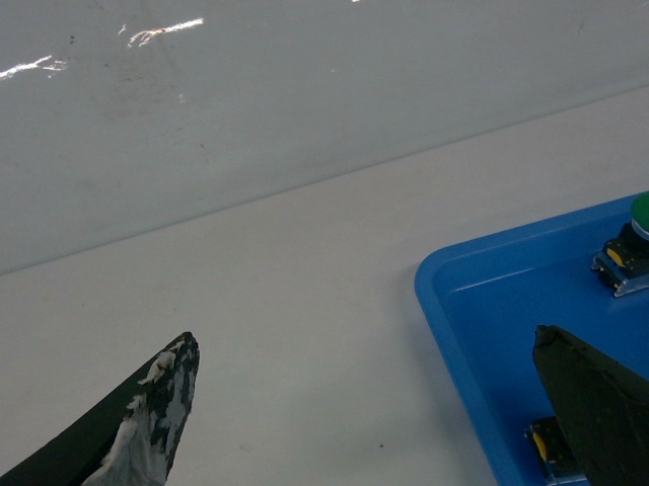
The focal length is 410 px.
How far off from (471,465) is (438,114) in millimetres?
352

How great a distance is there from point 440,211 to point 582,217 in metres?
0.117

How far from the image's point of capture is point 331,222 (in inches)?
15.71

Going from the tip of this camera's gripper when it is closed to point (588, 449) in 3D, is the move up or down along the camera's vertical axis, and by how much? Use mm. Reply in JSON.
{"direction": "down", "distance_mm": 19}

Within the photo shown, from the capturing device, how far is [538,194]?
37.9 centimetres

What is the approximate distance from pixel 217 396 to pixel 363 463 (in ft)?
0.390

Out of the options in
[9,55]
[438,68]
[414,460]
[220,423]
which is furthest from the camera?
[438,68]

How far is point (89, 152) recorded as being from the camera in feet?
1.305

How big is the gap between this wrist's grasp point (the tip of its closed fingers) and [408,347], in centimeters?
21.5

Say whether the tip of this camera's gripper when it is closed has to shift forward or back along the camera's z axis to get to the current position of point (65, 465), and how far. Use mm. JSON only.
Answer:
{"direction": "back", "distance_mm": 41}

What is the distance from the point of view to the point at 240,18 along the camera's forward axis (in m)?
0.363

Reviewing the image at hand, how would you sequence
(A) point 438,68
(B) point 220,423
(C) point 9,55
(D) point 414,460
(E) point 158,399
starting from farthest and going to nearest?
(A) point 438,68 > (C) point 9,55 > (B) point 220,423 > (D) point 414,460 > (E) point 158,399

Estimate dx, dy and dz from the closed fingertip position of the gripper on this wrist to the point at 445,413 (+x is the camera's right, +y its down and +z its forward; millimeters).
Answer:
(65, 86, 170)

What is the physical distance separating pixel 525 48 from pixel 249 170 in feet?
1.063

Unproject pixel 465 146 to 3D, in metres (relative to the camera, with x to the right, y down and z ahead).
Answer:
(0.142, -0.116, 0.442)

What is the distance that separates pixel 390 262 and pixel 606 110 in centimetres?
31.6

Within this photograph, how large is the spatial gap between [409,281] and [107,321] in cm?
27.2

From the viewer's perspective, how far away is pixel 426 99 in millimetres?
440

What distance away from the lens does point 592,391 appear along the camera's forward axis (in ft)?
0.271

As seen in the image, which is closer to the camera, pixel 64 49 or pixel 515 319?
pixel 515 319

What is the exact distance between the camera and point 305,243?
1.270 ft

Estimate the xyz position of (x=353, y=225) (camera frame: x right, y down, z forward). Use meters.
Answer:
(0.017, -0.026, 0.391)

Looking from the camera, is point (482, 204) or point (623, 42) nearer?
point (482, 204)

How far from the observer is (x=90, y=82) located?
0.366 m

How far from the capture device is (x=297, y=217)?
41.1 centimetres

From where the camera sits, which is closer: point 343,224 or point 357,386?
point 357,386

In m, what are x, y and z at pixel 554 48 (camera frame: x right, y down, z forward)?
(0.237, -0.223, 0.439)
